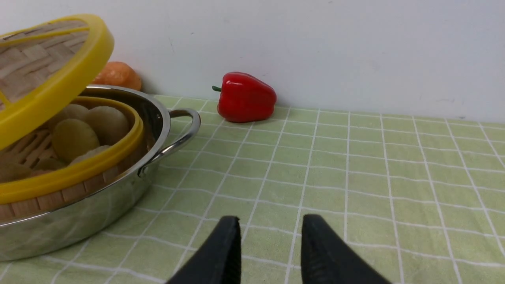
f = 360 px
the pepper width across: 9 cm
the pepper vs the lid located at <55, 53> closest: The lid
